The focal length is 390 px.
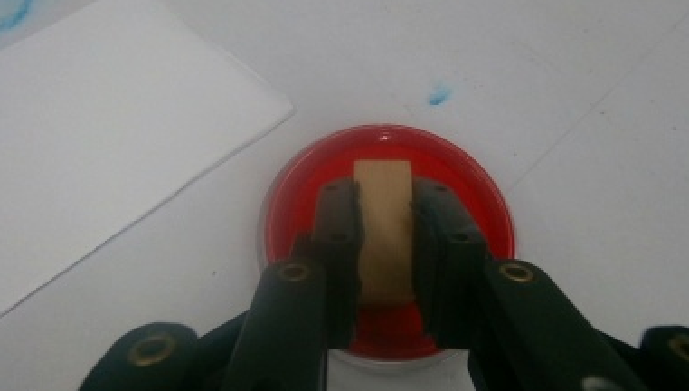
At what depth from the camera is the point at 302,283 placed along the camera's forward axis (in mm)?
69

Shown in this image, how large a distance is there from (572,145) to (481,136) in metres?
0.04

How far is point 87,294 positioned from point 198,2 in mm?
134

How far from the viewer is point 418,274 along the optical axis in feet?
0.29

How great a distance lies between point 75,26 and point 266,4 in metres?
0.08

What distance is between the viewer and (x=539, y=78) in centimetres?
16.7

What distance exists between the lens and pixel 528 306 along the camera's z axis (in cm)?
6.1

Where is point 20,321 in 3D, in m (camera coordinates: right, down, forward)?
(-0.097, 0.038, 0.118)

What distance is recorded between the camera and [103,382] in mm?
53

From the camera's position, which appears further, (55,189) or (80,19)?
(80,19)

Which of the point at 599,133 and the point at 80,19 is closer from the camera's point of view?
the point at 599,133

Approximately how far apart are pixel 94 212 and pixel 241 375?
4.38 inches

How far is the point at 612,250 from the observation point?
13.3cm

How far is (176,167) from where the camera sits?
14.3cm

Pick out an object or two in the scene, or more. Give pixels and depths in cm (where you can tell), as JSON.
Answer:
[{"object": "red dish", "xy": [474, 201]}, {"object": "wooden block", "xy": [384, 228], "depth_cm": 9.6}]

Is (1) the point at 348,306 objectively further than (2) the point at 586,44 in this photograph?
No

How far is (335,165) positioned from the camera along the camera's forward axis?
0.13m

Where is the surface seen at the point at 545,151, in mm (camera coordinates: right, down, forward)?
(78, -17, 151)
